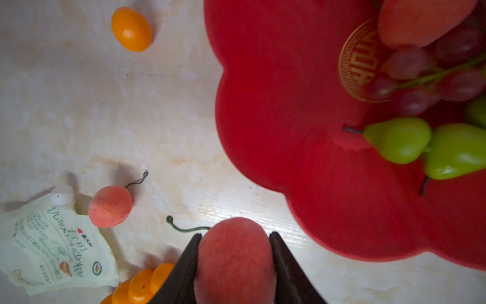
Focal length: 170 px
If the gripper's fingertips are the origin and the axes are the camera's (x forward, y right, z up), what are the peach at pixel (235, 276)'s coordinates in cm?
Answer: (-2.7, 0.1, 0.2)
